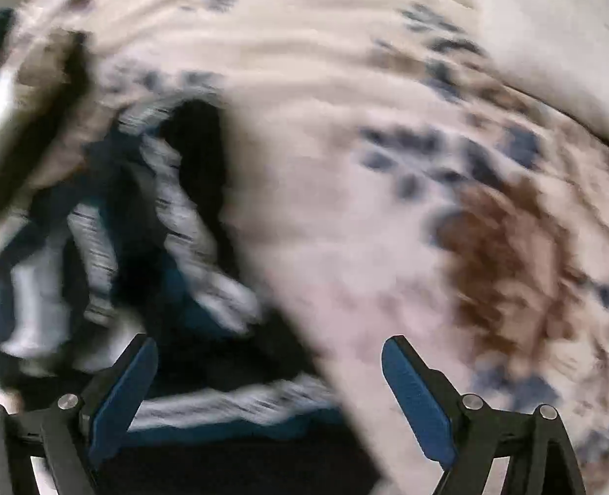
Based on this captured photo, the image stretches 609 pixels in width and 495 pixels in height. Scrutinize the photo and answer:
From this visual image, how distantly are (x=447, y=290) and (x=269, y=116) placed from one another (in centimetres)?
19.2

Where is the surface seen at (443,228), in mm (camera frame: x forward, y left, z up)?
(204, -101, 14)

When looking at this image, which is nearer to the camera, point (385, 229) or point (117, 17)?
point (385, 229)

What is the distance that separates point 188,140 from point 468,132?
0.750 ft

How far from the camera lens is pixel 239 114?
0.235 m

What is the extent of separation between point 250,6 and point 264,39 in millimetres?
67

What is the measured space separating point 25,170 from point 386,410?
0.498 meters

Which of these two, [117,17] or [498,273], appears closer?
[498,273]

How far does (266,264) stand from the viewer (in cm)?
21.6

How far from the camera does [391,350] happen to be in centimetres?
10.5

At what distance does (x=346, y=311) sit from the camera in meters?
0.206

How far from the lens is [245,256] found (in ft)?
0.718

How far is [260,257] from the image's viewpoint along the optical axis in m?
0.218

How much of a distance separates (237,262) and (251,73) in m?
0.171

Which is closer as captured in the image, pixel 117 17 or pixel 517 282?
pixel 517 282

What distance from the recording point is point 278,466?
0.623 ft

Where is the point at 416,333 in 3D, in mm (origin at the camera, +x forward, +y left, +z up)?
(198, -80, -59)

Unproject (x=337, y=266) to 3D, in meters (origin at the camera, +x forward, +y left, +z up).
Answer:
(0.210, -0.023, -0.013)

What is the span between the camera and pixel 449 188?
0.675 ft

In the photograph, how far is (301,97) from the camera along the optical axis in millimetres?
230

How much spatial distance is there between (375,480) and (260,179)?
260 millimetres
